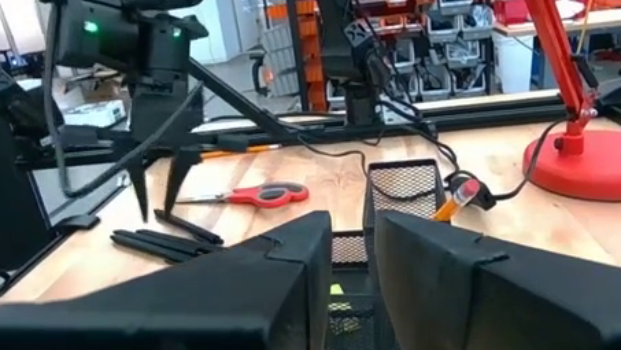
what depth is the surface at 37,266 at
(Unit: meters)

0.484 m, roughly.

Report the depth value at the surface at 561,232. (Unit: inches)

About 16.2 in.

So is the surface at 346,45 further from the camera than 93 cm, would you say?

No.

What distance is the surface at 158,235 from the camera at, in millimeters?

502 mm, roughly.

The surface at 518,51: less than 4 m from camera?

Yes.

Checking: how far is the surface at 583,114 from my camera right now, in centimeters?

Approximately 48.0 cm.

